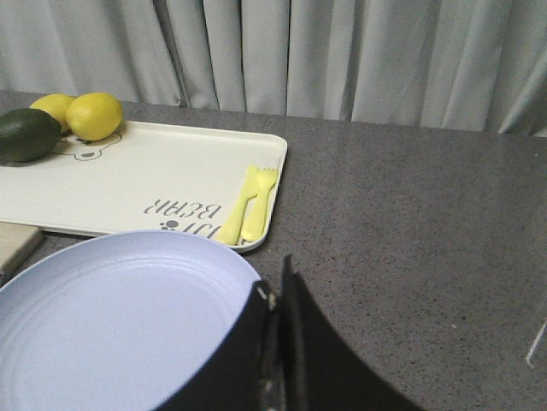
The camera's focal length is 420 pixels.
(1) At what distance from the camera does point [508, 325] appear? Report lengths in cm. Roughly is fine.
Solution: 36 centimeters.
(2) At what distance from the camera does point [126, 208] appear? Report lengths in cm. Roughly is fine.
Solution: 48 centimeters.
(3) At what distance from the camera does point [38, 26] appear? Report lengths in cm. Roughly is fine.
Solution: 72 centimeters.
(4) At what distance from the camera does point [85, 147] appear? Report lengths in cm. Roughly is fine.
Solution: 59 centimeters.
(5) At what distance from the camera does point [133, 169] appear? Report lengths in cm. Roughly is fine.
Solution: 55 centimeters.
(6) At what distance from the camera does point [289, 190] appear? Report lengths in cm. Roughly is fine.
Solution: 53 centimeters.
